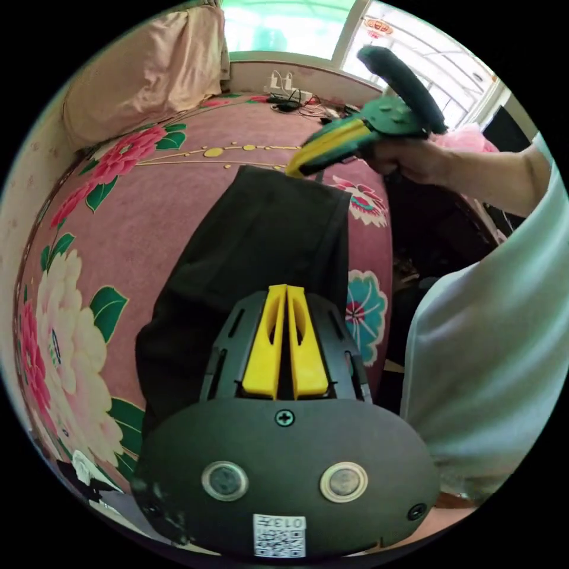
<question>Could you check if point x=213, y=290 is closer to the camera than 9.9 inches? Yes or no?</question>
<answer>Yes.</answer>
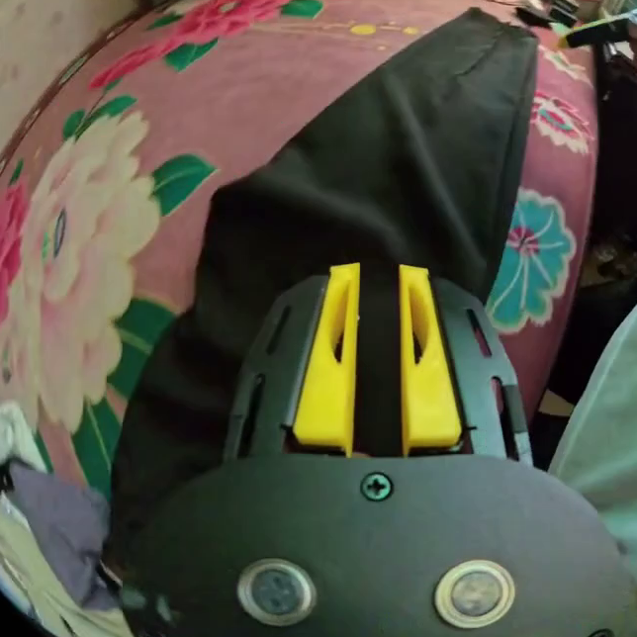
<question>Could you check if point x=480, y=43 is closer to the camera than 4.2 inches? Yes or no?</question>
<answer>No.</answer>
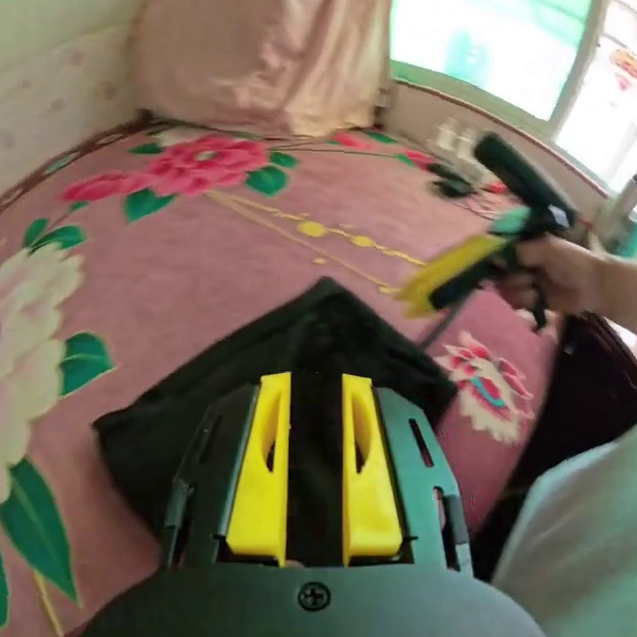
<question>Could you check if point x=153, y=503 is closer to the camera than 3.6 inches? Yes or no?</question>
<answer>No.</answer>
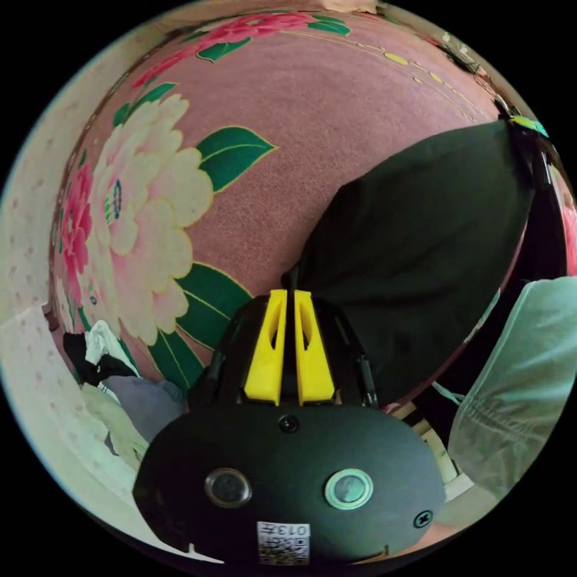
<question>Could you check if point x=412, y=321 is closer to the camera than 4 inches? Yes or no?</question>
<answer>No.</answer>
